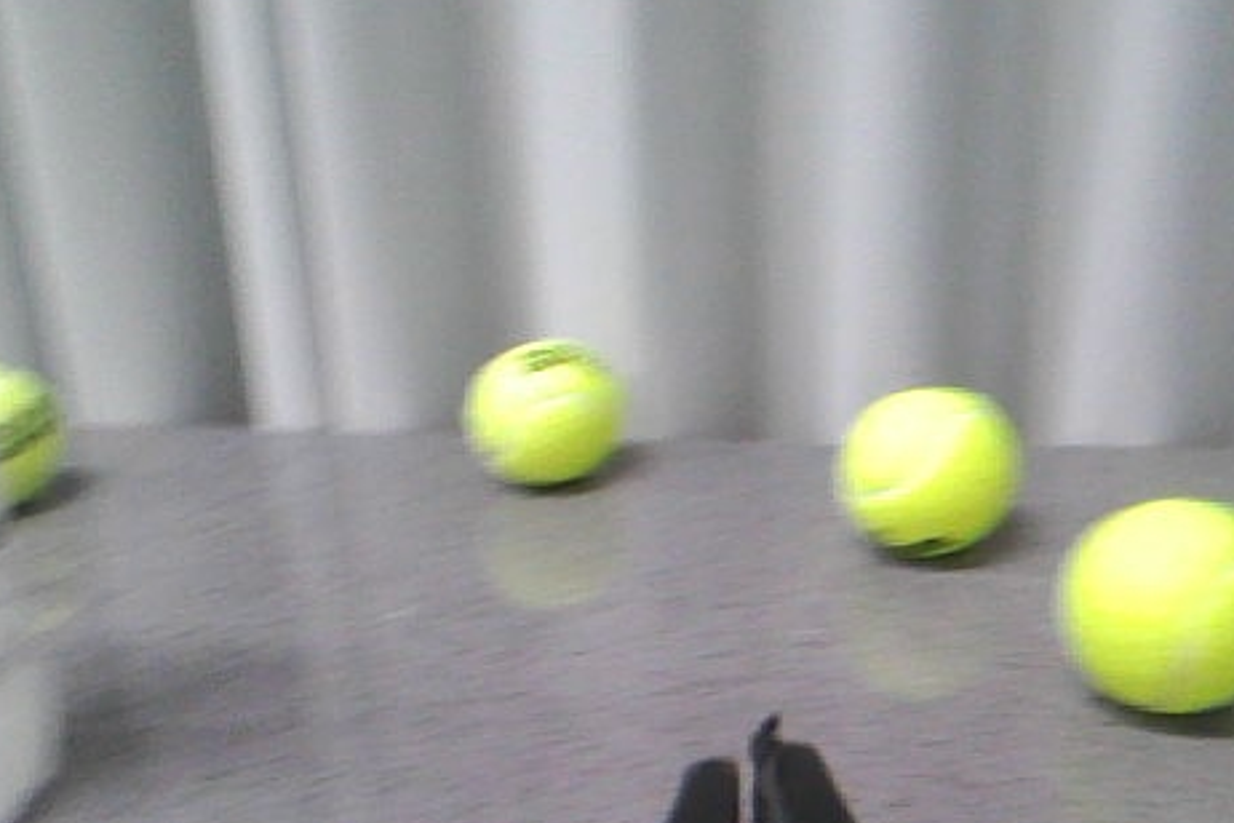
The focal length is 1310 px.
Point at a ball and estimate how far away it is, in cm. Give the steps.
Pixel: (1181, 602)
Edge pixels: (1179, 501), (1179, 712)
Apparent size = 712 - 501 = 211 px
Actual size ~ 6.4 cm
Distance from the camera = focal length * actual size / apparent size = 1310 * 6.4 / 211 = 39.7 cm
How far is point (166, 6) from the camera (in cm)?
66.6
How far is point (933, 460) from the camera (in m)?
0.50
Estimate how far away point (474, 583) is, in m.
0.53
